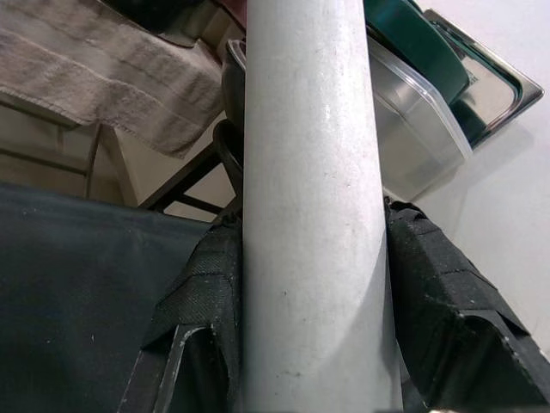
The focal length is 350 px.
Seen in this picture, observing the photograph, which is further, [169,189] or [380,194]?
[169,189]

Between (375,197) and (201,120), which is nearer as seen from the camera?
(375,197)

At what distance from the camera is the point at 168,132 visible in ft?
2.440

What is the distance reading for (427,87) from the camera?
16.83 inches

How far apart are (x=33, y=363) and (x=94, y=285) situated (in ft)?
0.147

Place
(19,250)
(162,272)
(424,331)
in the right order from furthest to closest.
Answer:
(162,272) → (19,250) → (424,331)

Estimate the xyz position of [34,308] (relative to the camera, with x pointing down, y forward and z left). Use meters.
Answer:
(0.044, 0.142, 0.098)

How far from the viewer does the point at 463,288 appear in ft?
0.201

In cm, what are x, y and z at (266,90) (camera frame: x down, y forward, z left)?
(-2.7, 8.5, 0.2)

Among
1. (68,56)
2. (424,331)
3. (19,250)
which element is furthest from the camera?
(68,56)

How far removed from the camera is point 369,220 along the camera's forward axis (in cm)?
7.7

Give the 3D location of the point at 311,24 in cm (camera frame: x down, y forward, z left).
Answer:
(-4.3, 8.5, -0.9)

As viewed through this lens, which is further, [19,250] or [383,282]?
[19,250]

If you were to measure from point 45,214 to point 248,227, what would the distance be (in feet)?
0.486

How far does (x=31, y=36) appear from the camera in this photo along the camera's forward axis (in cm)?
57.0

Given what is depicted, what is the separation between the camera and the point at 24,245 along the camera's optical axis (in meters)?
0.159

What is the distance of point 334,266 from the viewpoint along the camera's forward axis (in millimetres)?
72

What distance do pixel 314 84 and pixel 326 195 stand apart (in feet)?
0.087

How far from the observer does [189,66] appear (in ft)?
2.179

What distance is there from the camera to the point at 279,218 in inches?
2.99

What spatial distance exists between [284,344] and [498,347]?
1.45 inches

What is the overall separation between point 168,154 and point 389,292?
76.1 cm

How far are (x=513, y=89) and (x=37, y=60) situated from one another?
30.60 inches
